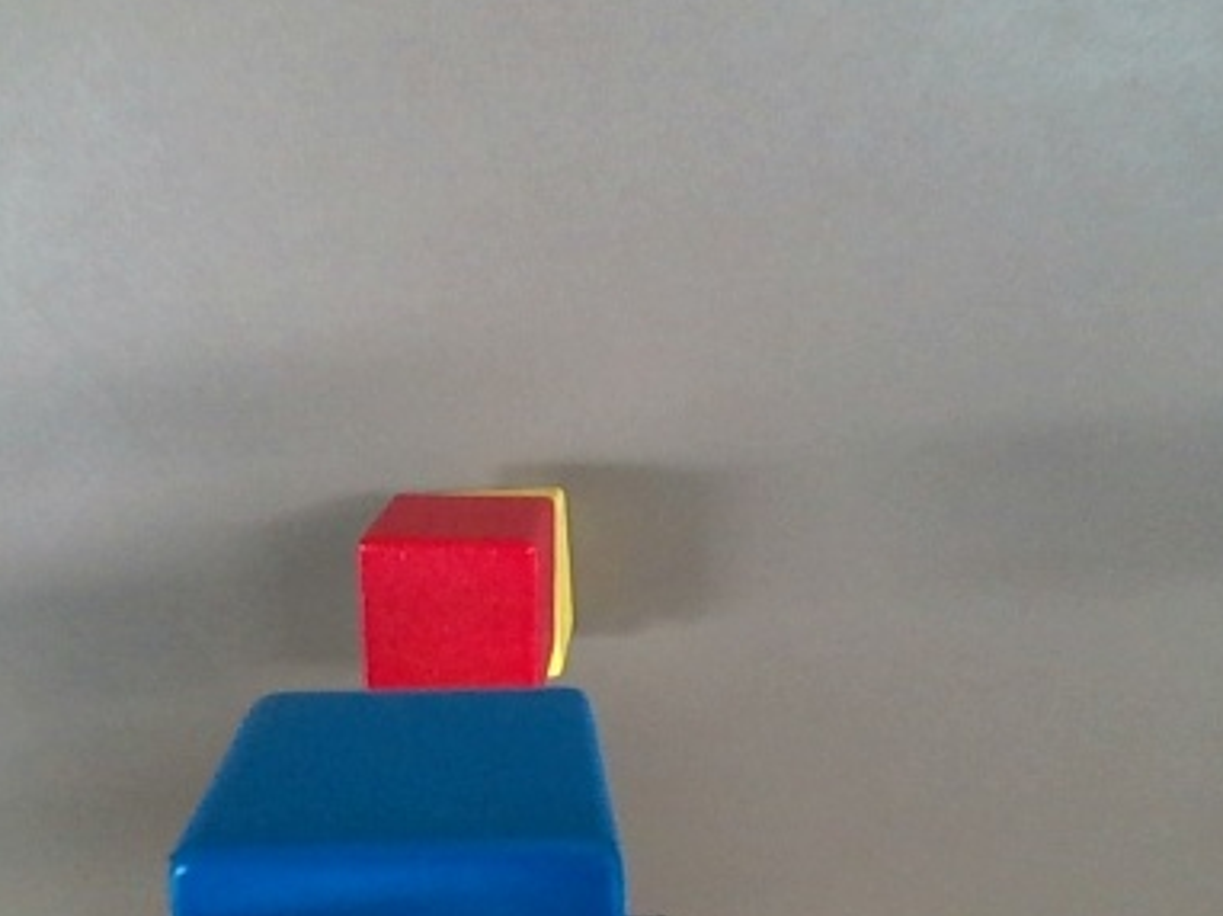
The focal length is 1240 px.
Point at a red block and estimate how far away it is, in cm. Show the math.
Pixel: (459, 568)
Edges: (363, 590), (552, 590)
Span in the image = 552 - 363 = 189 px
Real span: about 5.0 cm
Distance = focal length * real span / span in the image = 1240 * 5.0 / 189 = 32.8 cm
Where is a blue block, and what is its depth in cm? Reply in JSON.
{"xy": [395, 872], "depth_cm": 13.2}
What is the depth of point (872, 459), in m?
0.40
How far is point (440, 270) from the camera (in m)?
0.40
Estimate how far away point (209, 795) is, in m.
0.15
